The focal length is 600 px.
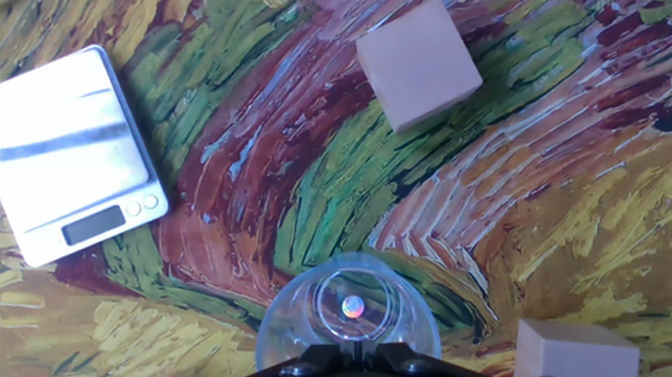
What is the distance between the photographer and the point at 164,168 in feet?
1.406

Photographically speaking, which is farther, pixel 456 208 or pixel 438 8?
pixel 456 208

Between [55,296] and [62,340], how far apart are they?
0.031 meters

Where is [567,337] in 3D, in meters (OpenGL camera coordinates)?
(0.143, -0.092, -0.366)

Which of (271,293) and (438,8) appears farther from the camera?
(271,293)

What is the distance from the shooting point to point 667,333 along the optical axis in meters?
0.409

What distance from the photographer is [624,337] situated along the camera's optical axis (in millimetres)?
410

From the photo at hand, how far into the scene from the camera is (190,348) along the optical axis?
0.428m

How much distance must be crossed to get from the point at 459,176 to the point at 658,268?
0.152 meters

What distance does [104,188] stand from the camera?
41.9 cm

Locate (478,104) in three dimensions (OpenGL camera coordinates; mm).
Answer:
(99, 59, -416)

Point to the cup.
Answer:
[350, 308]

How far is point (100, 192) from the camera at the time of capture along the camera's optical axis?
42.0cm

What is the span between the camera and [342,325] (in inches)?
16.48

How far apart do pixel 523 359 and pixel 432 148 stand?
15.4 centimetres

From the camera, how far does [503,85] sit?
0.415 meters

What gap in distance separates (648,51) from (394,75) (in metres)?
0.191
